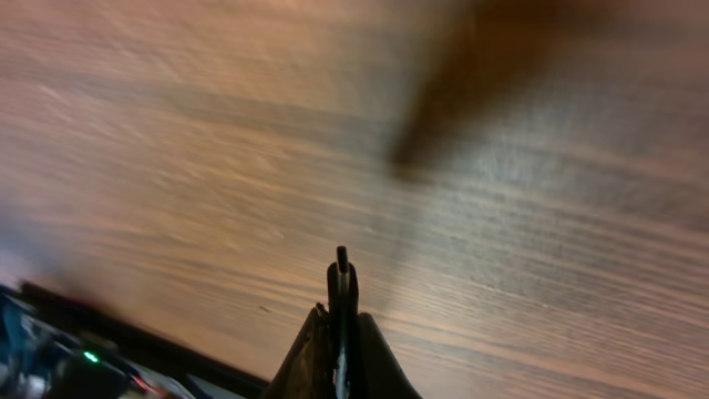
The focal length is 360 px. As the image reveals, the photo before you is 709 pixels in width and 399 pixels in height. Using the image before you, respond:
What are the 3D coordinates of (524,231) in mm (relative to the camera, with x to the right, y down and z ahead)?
(48, 9, 100)

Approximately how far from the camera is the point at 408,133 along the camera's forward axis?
3.63 inches

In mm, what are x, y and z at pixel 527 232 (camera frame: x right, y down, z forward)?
(49, 10, 99)

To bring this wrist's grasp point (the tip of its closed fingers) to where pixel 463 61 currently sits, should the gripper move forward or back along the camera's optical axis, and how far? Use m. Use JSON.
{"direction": "back", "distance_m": 0.020}

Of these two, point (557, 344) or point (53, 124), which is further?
point (53, 124)

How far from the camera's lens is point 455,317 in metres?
0.142

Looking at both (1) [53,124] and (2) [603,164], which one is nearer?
(2) [603,164]

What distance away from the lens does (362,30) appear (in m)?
0.078

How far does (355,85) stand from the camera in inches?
3.48

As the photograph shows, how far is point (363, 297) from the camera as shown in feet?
0.514

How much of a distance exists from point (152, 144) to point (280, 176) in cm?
5.6

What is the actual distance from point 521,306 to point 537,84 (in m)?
0.080

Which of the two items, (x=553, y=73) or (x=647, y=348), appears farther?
(x=647, y=348)

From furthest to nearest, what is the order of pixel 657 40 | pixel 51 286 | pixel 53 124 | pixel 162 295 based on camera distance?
pixel 51 286, pixel 162 295, pixel 53 124, pixel 657 40

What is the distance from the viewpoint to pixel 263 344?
0.252 m

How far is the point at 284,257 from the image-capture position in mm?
159

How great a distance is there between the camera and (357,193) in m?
0.114

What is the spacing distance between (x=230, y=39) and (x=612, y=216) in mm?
105

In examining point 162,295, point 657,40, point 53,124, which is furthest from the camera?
point 162,295

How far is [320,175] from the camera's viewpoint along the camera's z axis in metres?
0.114

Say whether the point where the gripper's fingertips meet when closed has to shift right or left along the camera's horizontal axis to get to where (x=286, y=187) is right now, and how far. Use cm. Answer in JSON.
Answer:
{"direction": "left", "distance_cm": 2.2}

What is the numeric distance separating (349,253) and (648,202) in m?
0.091

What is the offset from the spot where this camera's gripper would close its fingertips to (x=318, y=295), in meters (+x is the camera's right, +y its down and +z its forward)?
(-0.015, 0.011, 0.076)

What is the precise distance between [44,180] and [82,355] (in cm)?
21.8

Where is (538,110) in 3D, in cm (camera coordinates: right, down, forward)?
(4.0, -1.9, 7.6)

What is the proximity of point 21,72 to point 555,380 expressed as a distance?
242mm

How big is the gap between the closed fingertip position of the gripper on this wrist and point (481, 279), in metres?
0.051
